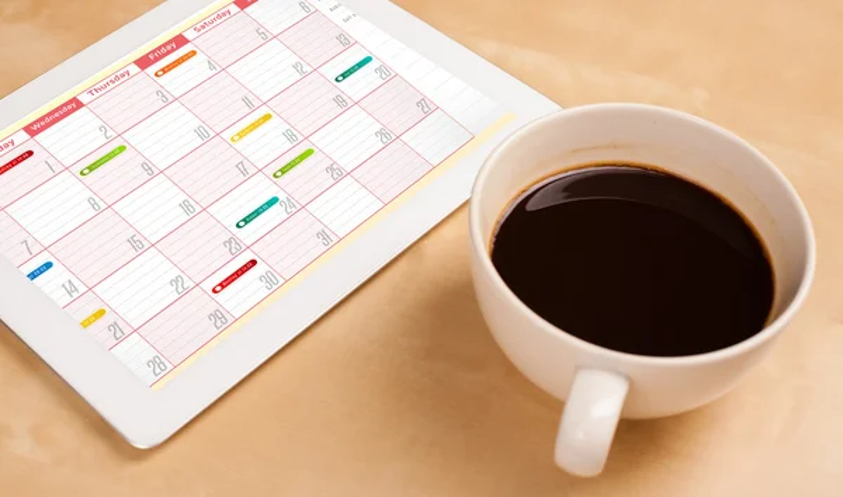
> The black coffee seen at (635, 263) is how far from the camera? Reply in plain English.
About 500mm from the camera.
> The spot at pixel (263, 250) is how far from the camera? Reply in plain English.
About 549mm from the camera.
> The white coffee cup seen at (599, 365) is how far from the camera? Reply in plain English.
About 451mm from the camera.
> The cup handle seen at (590, 420) is how far from the camera? Reply in plain English.
About 442mm from the camera.
> The cup rim seen at (624, 355) is how far from the camera? Reply in plain English.
About 445mm from the camera.
> The spot at pixel (138, 271) is how far from the camera? Reply in plain English.
About 542mm from the camera.
> Please tell me the depth of the spot at pixel (374, 284) as seen from the camera. Reply in plain English.
It's about 547mm away.
